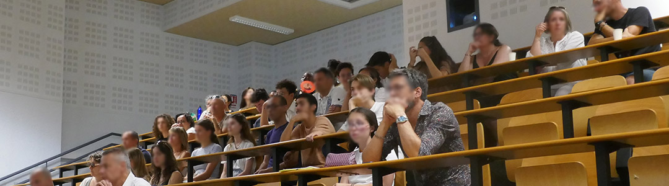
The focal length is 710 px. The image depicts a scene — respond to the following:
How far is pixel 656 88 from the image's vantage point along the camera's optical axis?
2.39 meters

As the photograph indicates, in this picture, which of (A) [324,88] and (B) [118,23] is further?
(B) [118,23]

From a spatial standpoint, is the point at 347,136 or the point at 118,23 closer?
the point at 347,136

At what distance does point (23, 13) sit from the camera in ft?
23.2

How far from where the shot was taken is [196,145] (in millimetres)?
5047

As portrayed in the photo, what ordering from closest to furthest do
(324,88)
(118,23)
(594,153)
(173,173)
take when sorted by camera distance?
(594,153) < (173,173) < (324,88) < (118,23)

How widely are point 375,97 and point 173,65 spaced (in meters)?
5.13

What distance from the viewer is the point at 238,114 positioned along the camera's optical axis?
4.27m

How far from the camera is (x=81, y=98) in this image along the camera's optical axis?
7.73 meters

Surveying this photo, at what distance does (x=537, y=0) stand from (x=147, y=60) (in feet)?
16.5

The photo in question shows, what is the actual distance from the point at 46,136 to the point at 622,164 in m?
6.11

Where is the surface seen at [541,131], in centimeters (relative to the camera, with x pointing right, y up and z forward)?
(74, -14, 255)

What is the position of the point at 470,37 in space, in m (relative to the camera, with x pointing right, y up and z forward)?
(0.97, 0.39, 5.08)

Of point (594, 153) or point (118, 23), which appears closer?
point (594, 153)

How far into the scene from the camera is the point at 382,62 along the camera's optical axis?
4605mm

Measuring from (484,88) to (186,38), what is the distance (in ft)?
19.5

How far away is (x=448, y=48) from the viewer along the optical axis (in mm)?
5262

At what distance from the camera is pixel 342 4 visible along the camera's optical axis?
7801 millimetres

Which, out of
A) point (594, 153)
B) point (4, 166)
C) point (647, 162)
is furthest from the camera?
point (4, 166)

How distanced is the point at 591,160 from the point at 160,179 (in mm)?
2449

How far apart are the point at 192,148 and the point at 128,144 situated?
0.45m

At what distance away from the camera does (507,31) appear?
4.93 meters

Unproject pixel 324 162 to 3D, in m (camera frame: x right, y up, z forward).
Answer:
(-0.05, -0.34, 3.49)
